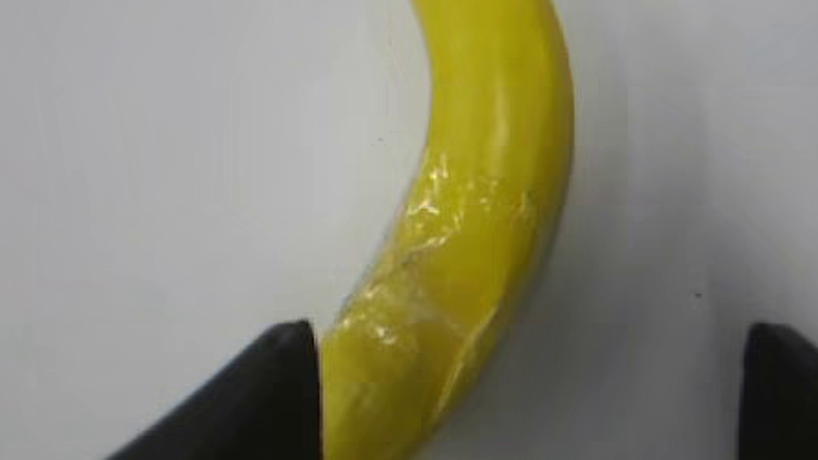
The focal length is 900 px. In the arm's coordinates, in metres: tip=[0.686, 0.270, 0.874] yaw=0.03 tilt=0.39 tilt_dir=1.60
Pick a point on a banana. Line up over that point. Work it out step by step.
Banana: pixel (462, 193)
Spot straight below the gripper: (524, 289)
Gap right in the image ≈ -0.014 m
Gap up in the image ≈ 0.024 m
Image right, in the arm's axes = (cos(yaw), sin(yaw)) = (cos(0.03), sin(0.03)) = (1.000, 0.030)
Image up, in the arm's axes = (-sin(yaw), cos(yaw)) = (-0.030, 1.000)
Move = gap right × image right + gap up × image up = -0.014 × (1.000, 0.030) + 0.024 × (-0.030, 1.000) = (-0.015, 0.024) m
Target = tip + move = (0.686, 0.270) + (-0.015, 0.024) = (0.671, 0.294) m
Distance to move = √((-0.015)² + 0.024²) = 0.028 m
Already lined up (within 0.02 m)? 0.028 ≥ 0.02, so no
